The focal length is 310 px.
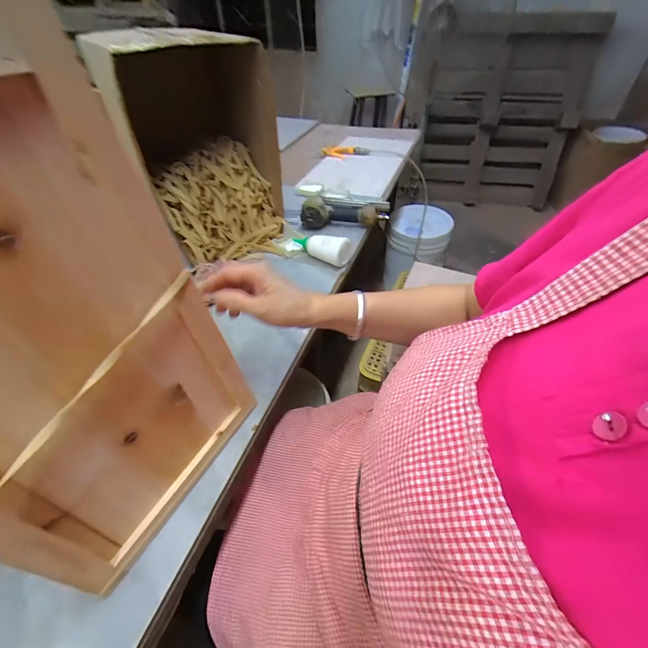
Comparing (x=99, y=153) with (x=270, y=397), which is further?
(x=270, y=397)

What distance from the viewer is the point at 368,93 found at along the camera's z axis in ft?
6.696

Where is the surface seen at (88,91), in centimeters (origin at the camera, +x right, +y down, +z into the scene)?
(-14.3, -14.1, 18.8)

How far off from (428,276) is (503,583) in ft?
2.327

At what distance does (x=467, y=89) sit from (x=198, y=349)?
2382 millimetres

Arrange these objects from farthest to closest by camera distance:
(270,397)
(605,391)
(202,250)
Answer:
(202,250), (270,397), (605,391)

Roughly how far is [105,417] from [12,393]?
78mm

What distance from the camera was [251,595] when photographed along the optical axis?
1.292ft

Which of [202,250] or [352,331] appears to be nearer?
[352,331]

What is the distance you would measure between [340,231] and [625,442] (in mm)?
765

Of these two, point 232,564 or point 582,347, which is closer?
point 582,347

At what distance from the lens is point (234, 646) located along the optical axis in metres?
0.377

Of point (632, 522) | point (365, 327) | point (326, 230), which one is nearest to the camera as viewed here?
point (632, 522)

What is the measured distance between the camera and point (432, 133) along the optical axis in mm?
2104

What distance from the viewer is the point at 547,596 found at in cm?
11.6

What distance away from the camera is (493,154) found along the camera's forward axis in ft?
6.949

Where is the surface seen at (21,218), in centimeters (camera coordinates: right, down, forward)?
(-18.2, -6.3, 18.7)

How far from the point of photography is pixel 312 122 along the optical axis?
1.540 m

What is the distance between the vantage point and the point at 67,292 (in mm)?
220

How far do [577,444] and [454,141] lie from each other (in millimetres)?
2527

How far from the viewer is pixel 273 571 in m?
0.408

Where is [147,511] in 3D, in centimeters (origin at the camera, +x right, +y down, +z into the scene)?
(-20.0, 21.3, 35.2)

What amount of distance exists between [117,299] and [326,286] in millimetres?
468
